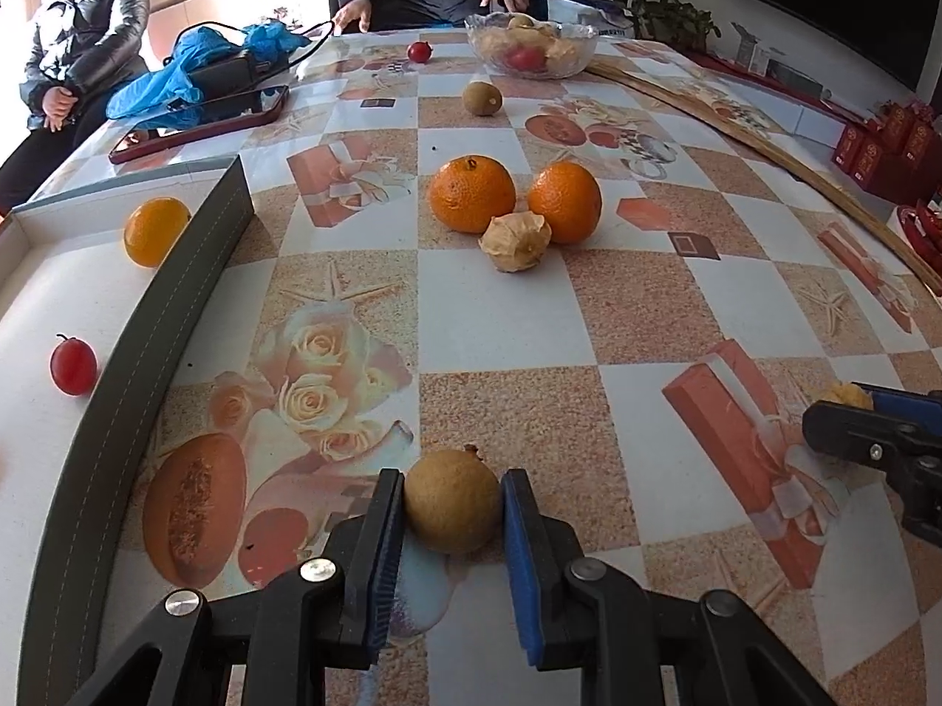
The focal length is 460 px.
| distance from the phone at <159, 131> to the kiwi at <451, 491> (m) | 0.390 |
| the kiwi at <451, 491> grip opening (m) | 0.024 |
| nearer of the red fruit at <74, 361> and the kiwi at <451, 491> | kiwi |
